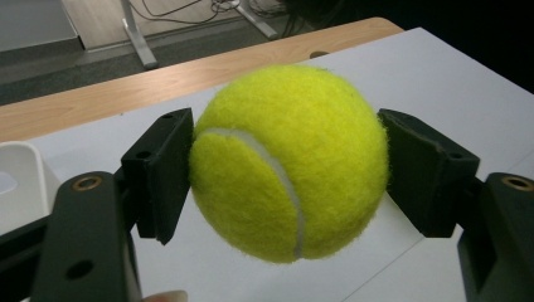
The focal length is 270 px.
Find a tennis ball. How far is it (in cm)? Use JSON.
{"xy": [287, 157], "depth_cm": 7.7}
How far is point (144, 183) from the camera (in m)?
0.075
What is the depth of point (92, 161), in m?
0.290
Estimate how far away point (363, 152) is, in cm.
8.3
